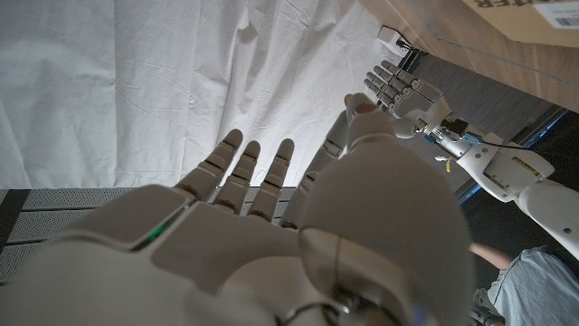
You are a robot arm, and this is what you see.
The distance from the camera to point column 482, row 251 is fifty-one inches.
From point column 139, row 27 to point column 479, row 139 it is thirty-one inches.
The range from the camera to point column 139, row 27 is twenty inches.
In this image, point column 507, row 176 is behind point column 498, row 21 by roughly seven inches.
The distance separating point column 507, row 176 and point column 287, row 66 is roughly twenty-seven inches.
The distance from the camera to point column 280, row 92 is thirty-two inches.
